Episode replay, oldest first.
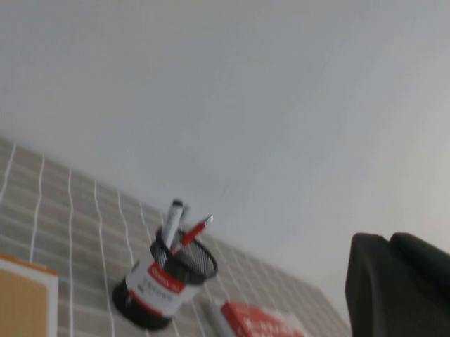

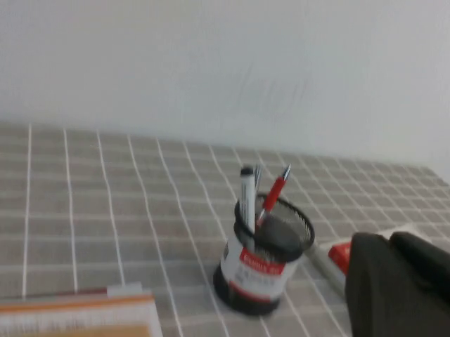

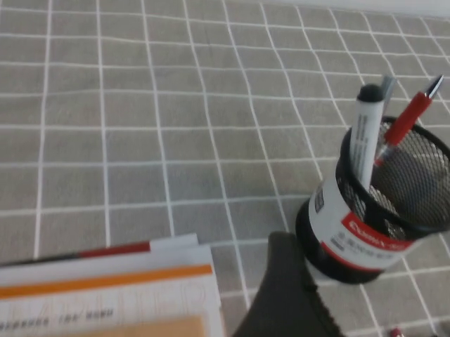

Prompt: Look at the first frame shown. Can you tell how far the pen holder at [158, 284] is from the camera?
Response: 49.3 centimeters.

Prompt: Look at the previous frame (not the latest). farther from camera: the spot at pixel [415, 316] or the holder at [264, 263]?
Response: The holder at [264, 263].

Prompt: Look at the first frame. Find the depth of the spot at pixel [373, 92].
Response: 92.0 centimeters.

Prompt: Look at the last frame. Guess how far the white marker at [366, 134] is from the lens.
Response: 26.8 centimeters.

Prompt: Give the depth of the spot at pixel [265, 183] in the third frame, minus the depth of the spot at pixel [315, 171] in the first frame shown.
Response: -54.8 centimeters.

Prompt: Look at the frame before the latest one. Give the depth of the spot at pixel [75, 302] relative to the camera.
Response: 40.8 centimeters.

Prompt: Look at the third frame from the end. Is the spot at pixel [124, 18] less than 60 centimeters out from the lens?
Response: No.

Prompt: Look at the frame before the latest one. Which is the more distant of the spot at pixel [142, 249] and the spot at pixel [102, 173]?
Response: The spot at pixel [102, 173].

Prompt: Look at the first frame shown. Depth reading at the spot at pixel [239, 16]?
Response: 78.2 centimeters.

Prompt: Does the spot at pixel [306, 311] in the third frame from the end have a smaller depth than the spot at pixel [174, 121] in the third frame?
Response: No.

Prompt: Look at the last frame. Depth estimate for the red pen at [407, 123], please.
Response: 29.6 centimeters.

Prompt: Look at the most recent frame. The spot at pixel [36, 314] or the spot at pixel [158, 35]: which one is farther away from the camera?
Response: The spot at pixel [158, 35].

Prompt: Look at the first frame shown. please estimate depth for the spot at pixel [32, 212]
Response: 58.2 centimeters.

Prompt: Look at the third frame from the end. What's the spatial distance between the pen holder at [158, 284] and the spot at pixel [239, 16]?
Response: 51.5 centimeters.

